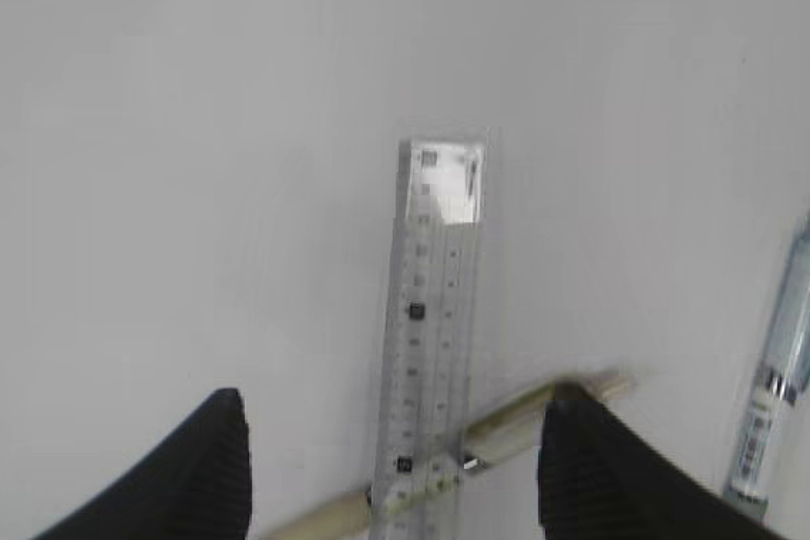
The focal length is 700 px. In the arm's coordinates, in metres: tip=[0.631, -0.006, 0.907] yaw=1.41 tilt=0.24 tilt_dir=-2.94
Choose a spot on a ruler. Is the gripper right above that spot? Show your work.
Ruler: at (439, 190)
Spot straight below the gripper: (414, 265)
Error right in the picture ~ 0.008 m
Error up in the picture ~ 0.025 m
Picture right, in the arm's axes = (cos(yaw), sin(yaw)) = (cos(1.41), sin(1.41)) = (0.160, 0.987)
Picture up, in the arm's axes = (-sin(yaw), cos(yaw)) = (-0.987, 0.160)
Move = error right * picture right + error up * picture up = 0.008 * (0.160, 0.987) + 0.025 * (-0.987, 0.160) = (-0.023, 0.012) m
Target = tip + move = (0.631, -0.006) + (-0.023, 0.012) = (0.608, 0.006) m
Distance to move = sqrt((-0.023)**2 + 0.012**2) = 0.026 m
Lined up (within 0.02 m)? 0.026 >= 0.02, so no
